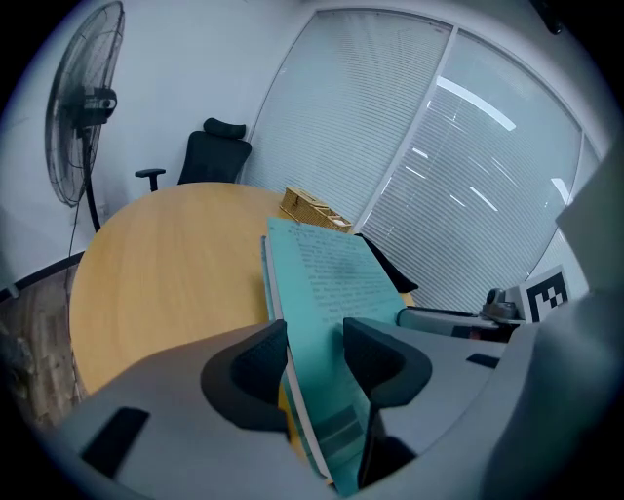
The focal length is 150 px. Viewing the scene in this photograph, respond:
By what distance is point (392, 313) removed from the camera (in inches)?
5.43

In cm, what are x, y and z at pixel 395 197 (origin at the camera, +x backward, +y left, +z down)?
(-68.4, -42.4, -26.7)

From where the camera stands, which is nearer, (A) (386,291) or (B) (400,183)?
(A) (386,291)

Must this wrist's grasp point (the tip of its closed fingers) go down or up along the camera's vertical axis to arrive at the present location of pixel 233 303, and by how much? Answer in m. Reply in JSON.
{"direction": "down", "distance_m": 0.034}

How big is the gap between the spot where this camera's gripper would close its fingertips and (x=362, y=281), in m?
0.054

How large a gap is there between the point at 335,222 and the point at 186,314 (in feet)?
1.514

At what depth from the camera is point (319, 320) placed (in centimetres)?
10.4

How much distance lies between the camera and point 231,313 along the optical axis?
0.650ft

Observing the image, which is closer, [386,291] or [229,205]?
[386,291]

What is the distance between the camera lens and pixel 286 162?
0.897 metres

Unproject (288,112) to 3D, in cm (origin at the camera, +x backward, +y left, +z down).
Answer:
(-77.8, 17.1, -92.2)

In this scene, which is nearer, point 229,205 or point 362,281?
point 362,281

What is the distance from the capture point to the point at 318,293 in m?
0.115

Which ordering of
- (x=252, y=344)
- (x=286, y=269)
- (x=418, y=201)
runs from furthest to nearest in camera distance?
(x=418, y=201), (x=286, y=269), (x=252, y=344)

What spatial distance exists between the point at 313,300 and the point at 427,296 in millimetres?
935

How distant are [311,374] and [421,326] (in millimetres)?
108

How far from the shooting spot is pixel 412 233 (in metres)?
0.688

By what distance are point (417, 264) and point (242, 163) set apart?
1.366m

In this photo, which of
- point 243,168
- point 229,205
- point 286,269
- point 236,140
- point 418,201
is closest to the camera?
point 286,269

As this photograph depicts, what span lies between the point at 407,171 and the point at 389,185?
0.115 m

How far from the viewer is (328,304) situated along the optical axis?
114mm

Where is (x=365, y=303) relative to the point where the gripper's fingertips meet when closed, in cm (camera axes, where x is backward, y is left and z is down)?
(-1.7, -3.9, -0.4)

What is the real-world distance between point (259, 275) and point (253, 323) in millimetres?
102

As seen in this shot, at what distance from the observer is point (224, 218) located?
38.5cm

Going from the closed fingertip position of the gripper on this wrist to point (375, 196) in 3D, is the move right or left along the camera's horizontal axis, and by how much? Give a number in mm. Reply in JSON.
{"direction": "right", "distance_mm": 319}

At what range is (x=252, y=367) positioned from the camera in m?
0.050

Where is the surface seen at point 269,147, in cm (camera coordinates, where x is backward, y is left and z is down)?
(-92.0, 31.7, -73.3)
